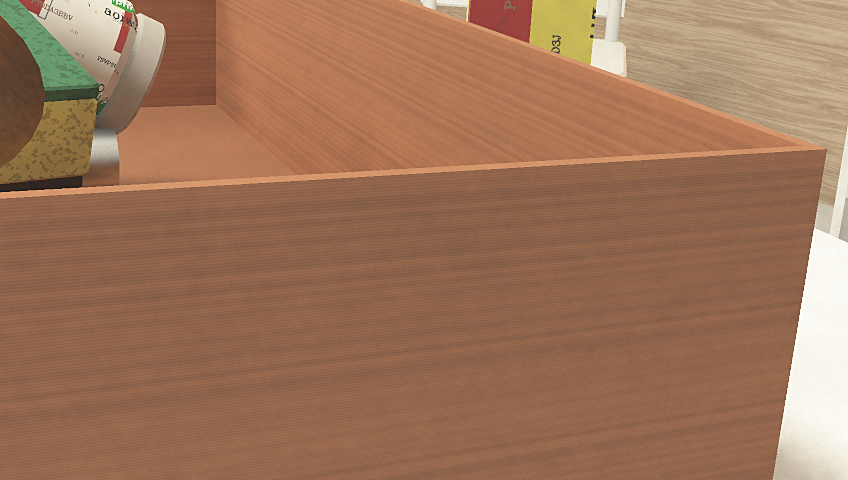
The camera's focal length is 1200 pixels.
1. Can you tell me whether point (654, 36) or point (538, 275) is closer to the camera?
point (538, 275)
2. What distance separates point (406, 16) from the camera?
roughly 51.9cm
3. How much more distant than point (393, 190) is point (752, 38)?
roughly 293.9cm
4. How far does the camera sit from point (688, 146)?
roughly 33.9cm
5. distance from camera to point (433, 0)?
roughly 247.9cm
